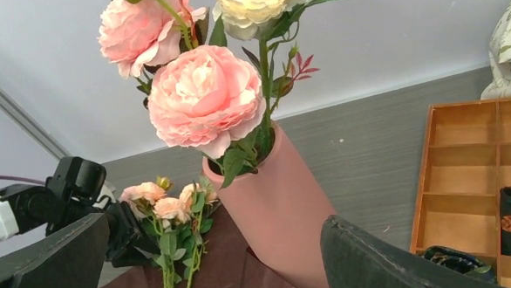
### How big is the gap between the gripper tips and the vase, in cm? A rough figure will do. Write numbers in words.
Twenty-three centimetres

